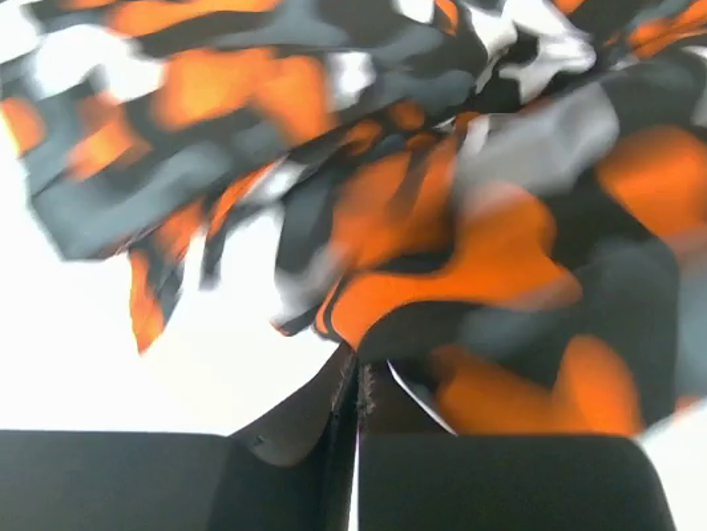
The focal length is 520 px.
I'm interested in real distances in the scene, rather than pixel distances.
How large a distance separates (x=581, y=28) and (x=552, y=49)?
1.6 cm

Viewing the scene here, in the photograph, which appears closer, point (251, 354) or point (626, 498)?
point (626, 498)

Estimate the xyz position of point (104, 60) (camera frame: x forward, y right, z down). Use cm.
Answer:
(22.5, -10.4, -8.5)

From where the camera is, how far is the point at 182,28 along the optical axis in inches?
8.78

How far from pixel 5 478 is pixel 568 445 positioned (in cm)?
3.6

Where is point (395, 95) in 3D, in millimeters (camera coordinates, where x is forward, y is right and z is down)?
(213, 17, -69)

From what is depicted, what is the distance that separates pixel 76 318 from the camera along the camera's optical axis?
0.841ft

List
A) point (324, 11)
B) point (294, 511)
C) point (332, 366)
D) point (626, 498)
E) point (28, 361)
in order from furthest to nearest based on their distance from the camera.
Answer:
point (28, 361) > point (324, 11) > point (332, 366) > point (294, 511) > point (626, 498)

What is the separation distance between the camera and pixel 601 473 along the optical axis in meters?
0.03

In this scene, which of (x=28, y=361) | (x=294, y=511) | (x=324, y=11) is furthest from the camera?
(x=28, y=361)

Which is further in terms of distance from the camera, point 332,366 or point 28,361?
point 28,361

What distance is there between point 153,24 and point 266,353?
15.6 cm

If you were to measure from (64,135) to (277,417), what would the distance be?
19.3 centimetres

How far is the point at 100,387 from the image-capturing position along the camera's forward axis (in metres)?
0.26

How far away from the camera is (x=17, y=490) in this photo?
32mm

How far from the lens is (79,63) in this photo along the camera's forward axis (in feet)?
0.74

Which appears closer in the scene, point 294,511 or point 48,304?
point 294,511

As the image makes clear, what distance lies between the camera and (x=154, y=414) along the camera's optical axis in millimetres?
265

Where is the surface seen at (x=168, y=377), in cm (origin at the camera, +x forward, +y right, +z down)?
(26.3, -9.2, 5.6)

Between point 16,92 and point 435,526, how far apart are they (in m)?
0.26

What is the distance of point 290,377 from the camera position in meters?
0.27

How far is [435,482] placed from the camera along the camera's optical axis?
0.03 m
